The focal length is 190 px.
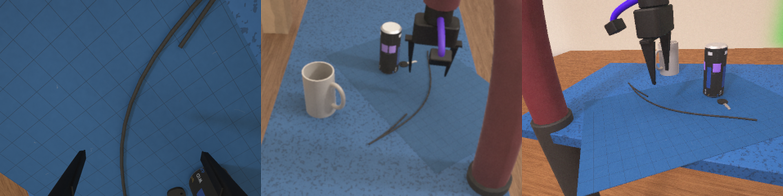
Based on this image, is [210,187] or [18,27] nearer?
[18,27]

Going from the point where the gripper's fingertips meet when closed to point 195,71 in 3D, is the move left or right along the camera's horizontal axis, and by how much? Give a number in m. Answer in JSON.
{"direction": "right", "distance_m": 0.058}

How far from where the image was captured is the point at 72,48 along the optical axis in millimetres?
178

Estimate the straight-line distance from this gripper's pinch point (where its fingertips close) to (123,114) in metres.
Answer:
0.083

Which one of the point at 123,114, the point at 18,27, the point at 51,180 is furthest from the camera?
the point at 51,180

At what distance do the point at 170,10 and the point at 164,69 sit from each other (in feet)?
0.178

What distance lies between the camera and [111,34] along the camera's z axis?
0.174 m

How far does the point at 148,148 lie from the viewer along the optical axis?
0.227 meters

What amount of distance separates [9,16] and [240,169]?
31.1cm

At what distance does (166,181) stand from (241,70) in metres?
0.165

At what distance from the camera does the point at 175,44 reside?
0.179 meters

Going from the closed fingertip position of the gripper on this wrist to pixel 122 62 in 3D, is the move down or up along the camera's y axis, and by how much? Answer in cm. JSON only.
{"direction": "up", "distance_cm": 7.4}

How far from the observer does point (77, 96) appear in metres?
0.198

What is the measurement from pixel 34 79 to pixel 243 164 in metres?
0.270

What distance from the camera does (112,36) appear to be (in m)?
0.174

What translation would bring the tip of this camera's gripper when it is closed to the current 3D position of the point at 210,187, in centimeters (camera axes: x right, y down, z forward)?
(8.1, 6.1, 7.9)

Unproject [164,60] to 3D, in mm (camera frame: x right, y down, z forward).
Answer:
(33, -37, 185)

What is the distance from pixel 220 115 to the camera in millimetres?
211

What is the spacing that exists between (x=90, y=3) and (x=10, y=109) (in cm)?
14.0

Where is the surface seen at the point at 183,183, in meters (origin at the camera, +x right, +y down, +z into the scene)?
(0.072, 0.116, 0.252)

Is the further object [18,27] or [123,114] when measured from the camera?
[123,114]

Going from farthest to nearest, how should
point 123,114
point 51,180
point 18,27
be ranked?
point 51,180
point 123,114
point 18,27

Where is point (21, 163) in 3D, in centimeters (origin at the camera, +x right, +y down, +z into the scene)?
(-13.5, 8.1, 23.1)

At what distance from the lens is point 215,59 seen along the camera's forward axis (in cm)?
18.6

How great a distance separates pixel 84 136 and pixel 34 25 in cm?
12.6

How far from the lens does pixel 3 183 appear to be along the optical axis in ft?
4.789
